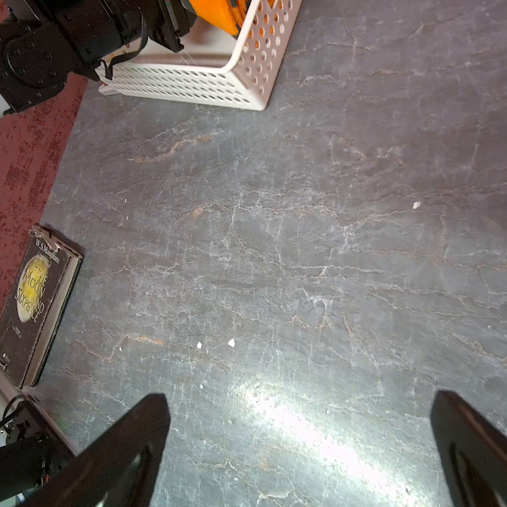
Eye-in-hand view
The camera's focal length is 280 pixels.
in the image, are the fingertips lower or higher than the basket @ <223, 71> The fingertips are lower in the image.
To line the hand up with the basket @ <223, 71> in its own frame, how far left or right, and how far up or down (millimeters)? The gripper should go 77 mm left and 111 mm up.
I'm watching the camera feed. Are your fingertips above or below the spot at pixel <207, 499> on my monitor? In the photo, the fingertips are above the spot at pixel <207, 499>.
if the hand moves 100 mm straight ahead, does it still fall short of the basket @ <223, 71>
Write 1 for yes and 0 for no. 1
